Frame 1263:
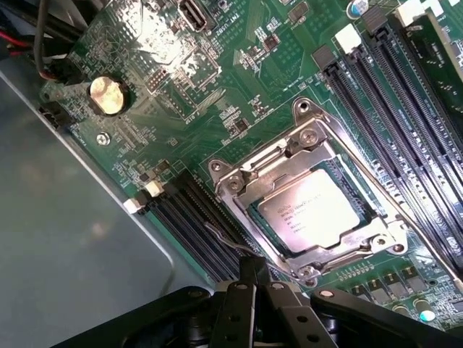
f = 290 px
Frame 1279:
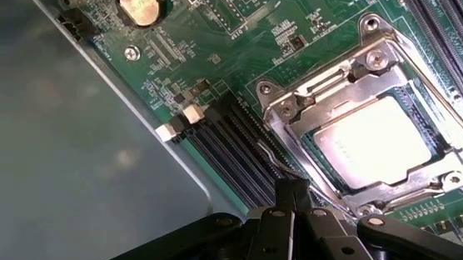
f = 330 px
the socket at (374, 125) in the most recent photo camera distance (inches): 5.8
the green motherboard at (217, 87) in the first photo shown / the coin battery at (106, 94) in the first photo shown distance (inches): 2.4
